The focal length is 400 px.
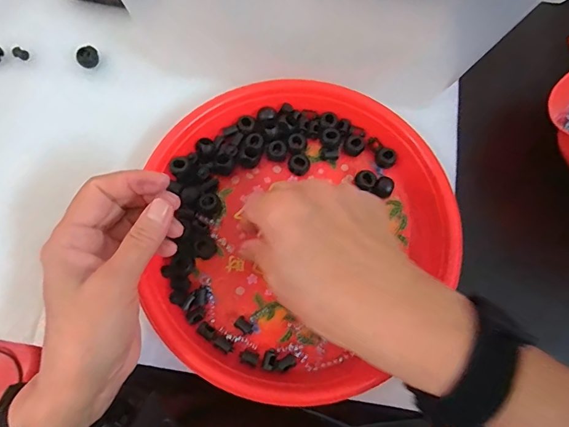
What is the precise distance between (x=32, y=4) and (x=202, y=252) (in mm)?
288

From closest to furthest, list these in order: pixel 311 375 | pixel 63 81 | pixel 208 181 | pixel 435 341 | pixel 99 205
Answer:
1. pixel 435 341
2. pixel 99 205
3. pixel 311 375
4. pixel 208 181
5. pixel 63 81

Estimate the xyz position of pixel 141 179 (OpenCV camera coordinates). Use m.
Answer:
(-0.089, -0.021, 0.249)

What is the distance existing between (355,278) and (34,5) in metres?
0.392

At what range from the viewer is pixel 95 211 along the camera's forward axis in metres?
0.244

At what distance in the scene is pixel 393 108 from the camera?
0.358 metres

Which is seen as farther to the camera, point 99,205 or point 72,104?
point 72,104

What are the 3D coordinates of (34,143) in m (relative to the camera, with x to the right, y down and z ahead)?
(-0.214, -0.060, 0.344)

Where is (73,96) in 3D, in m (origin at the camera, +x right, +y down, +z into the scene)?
(-0.186, -0.103, 0.356)

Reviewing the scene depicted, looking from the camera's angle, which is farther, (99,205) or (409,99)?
(409,99)

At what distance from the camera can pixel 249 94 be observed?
0.334 meters

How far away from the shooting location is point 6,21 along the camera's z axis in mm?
373

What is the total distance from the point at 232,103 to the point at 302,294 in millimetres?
194

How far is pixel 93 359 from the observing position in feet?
0.701

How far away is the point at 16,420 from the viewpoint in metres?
0.217

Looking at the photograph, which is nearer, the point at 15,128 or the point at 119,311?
the point at 119,311

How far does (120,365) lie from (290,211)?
13.3 cm

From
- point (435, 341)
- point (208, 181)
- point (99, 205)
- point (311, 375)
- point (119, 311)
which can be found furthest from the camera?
point (208, 181)

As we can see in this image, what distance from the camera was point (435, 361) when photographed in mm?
171

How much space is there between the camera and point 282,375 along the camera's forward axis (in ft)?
0.941

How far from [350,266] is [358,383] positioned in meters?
0.126

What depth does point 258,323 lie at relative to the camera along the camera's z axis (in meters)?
0.301

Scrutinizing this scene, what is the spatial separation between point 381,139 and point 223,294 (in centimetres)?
18.4
